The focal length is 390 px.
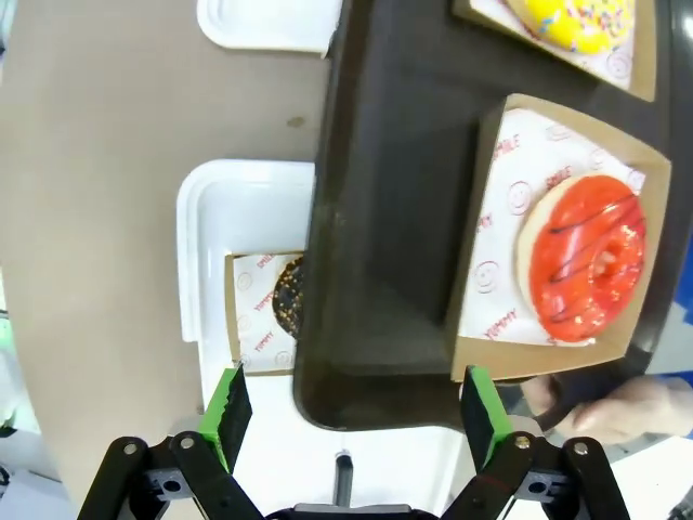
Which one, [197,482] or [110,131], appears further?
[110,131]

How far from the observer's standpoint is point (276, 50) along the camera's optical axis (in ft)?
1.092

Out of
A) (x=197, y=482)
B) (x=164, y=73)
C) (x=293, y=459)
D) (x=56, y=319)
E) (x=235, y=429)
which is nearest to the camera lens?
(x=197, y=482)

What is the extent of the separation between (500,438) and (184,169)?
0.354m

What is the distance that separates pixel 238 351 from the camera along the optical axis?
38.9 centimetres

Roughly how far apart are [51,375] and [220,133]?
36.4 cm

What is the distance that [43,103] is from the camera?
11.80 inches

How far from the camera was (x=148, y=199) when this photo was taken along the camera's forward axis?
1.152 feet

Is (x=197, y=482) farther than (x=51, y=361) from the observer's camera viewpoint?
No

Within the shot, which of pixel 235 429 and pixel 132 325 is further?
pixel 132 325

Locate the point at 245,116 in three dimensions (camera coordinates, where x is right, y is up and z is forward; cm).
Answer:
(-9.7, 14.4, 34.7)

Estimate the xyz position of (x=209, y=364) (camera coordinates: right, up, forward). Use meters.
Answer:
(-0.147, -0.103, 0.393)

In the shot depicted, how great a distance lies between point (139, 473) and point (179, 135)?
0.335 m

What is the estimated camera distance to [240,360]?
39.2 cm

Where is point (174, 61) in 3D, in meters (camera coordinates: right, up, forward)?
(-0.167, 0.200, 0.318)

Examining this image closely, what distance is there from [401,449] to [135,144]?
0.481m

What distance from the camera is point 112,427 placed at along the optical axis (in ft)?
1.348

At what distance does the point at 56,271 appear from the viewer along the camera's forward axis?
35.0 centimetres

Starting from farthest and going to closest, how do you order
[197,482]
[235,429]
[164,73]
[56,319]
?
1. [56,319]
2. [164,73]
3. [235,429]
4. [197,482]

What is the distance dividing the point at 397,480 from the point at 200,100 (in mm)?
533

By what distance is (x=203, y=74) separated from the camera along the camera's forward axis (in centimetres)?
32.7

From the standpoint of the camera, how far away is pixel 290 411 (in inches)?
16.98

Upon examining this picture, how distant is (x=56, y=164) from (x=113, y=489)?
1.276 feet
